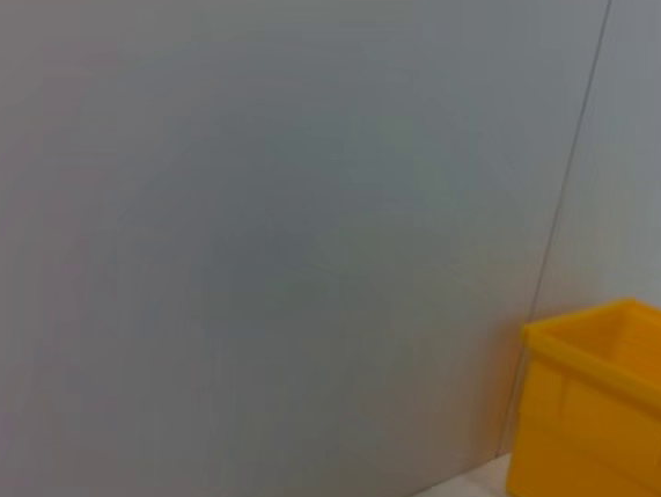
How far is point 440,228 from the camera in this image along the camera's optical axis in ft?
1.260

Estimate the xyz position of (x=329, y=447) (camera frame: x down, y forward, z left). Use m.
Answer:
(0.108, 0.384, 0.001)

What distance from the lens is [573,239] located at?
0.483 metres

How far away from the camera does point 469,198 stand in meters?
0.393

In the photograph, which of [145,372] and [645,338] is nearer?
[145,372]

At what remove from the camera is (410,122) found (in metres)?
0.344

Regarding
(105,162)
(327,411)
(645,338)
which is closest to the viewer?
(105,162)

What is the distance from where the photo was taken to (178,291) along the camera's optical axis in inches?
11.47

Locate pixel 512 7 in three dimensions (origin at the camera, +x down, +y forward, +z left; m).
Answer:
(-0.124, 0.366, -0.094)

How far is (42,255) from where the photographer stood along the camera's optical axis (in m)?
0.250

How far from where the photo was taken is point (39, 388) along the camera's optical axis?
10.46 inches

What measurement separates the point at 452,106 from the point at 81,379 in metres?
0.218

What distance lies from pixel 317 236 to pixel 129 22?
0.129m

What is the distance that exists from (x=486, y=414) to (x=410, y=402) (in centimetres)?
8.6

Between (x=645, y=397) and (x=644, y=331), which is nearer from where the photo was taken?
(x=645, y=397)

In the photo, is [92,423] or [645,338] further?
[645,338]

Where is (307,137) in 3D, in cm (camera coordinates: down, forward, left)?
(-4.9, 30.7, 1.0)

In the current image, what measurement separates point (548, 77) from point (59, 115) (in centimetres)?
27.8

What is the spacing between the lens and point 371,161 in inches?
13.20

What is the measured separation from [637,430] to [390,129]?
22.0 centimetres

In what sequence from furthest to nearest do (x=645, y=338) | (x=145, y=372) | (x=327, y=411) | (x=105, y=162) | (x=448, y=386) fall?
(x=645, y=338) → (x=448, y=386) → (x=327, y=411) → (x=145, y=372) → (x=105, y=162)

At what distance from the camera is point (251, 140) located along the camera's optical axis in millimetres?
290

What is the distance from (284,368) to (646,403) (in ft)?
0.659
